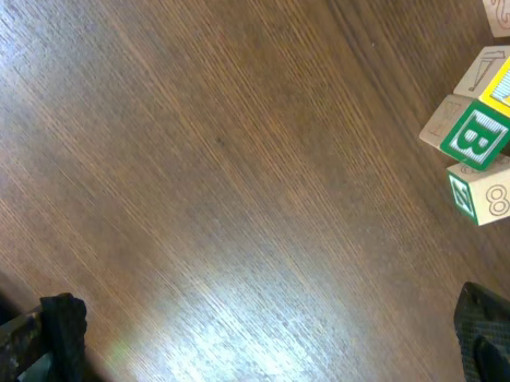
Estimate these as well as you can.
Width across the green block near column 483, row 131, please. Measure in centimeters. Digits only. 2.8
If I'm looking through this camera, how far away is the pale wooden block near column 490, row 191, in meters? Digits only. 0.197
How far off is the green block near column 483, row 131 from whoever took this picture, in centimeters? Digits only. 18.7
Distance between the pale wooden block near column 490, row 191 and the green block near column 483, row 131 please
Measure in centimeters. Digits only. 3.6
